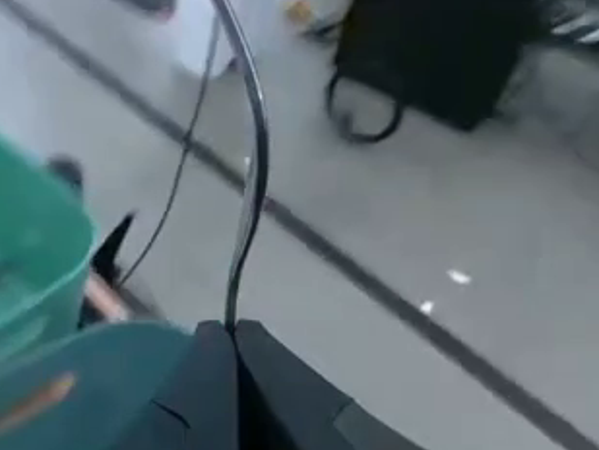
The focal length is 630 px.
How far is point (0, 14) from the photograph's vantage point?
2.348 meters

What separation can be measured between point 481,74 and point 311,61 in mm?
652

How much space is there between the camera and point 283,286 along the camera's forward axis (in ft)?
5.476

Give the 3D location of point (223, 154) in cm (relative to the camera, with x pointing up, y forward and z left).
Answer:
(22.6, 200.7, 24.6)

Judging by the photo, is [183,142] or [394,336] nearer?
[394,336]

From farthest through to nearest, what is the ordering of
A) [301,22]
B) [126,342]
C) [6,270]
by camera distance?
1. [301,22]
2. [6,270]
3. [126,342]

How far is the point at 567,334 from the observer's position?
179.1cm

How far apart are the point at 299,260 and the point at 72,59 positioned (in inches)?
46.56

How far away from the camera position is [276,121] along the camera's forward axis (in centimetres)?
221.3

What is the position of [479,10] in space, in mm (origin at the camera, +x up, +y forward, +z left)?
(675, 2136, -551)

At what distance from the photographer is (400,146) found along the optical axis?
7.386 feet

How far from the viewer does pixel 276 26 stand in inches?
106.86

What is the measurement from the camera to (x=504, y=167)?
2.300 m

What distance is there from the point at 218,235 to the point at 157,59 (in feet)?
3.071

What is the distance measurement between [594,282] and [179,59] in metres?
1.536

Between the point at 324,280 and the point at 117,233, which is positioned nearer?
the point at 117,233

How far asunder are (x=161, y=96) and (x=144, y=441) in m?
2.210

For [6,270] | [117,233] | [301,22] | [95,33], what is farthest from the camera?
[301,22]

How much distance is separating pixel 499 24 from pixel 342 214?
0.810 m

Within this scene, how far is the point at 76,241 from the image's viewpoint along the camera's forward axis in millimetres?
392

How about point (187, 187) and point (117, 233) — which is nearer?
point (117, 233)

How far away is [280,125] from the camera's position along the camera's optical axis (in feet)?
7.216

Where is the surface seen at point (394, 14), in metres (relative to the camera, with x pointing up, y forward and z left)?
(0.701, 2.206, -0.302)
